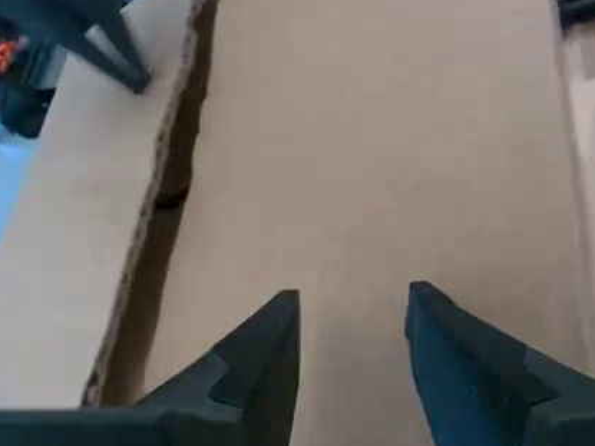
How far does the point at 334,188 lie from the point of view of this shot? (in millimeters) Use a full sentence. Answer: By my estimate, the point at 334,188 is 156 millimetres from the camera.
How far does the point at 568,385 lie from the point of view of this shot? (in millimeters) Use a full sentence. Answer: By my estimate, the point at 568,385 is 61 millimetres from the camera.
How far does the point at 452,93 lie from the point of view of this shot? (in millimeters) Use a full sentence. Answer: By my estimate, the point at 452,93 is 146 millimetres from the camera.
How far does the point at 459,48 lie from the point of view of this shot? (in millimeters) Use a full sentence. Answer: By my estimate, the point at 459,48 is 152 millimetres from the camera.
